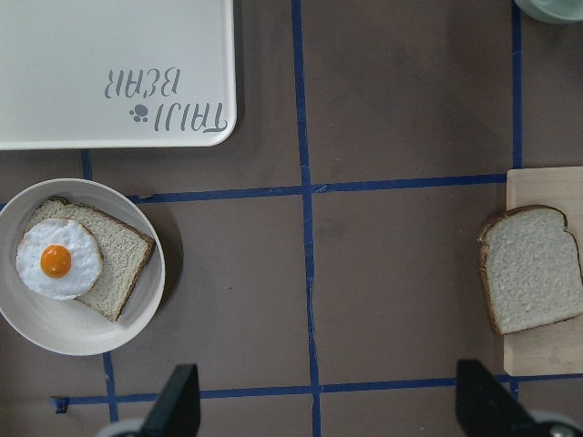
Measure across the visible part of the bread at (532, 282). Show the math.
Actual size ≈ 13.5 cm
Edge pixels: (517, 208), (542, 325)
Size in pixels = √((542 − 517)² + (325 − 208)²) = 120 px
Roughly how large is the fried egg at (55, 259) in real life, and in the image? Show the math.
Actual size ≈ 9.4 cm
Edge pixels: (16, 259), (101, 259)
Size in pixels = 101 − 16 = 85 px
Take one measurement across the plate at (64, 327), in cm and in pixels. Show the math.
Actual size ≈ 19.8 cm
Edge pixels: (82, 179), (82, 354)
Size in pixels = 354 − 179 = 175 px
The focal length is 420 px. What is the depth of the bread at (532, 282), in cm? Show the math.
Distance = focal length × actual size / size in pixels = 420 × 13.5 / 120 = 47.2 cm
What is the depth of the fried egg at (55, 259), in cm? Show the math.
Distance = focal length × actual size / size in pixels = 420 × 9.4 / 85 = 46.4 cm
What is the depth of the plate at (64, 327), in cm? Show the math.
Distance = focal length × actual size / size in pixels = 420 × 19.8 / 175 = 47.5 cm
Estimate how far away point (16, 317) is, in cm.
47.2
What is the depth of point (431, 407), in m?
0.507
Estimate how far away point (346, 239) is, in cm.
48.4
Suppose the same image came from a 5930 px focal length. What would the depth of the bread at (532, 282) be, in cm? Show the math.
Distance = focal length × actual size / size in pixels = 5930 × 13.5 / 120 = 667.1 cm
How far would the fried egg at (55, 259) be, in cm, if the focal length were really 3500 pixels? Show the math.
Distance = focal length × actual size / size in pixels = 3500 × 9.4 / 85 = 387.1 cm
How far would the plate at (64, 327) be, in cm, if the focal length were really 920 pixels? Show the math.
Distance = focal length × actual size / size in pixels = 920 × 19.8 / 175 = 104.1 cm
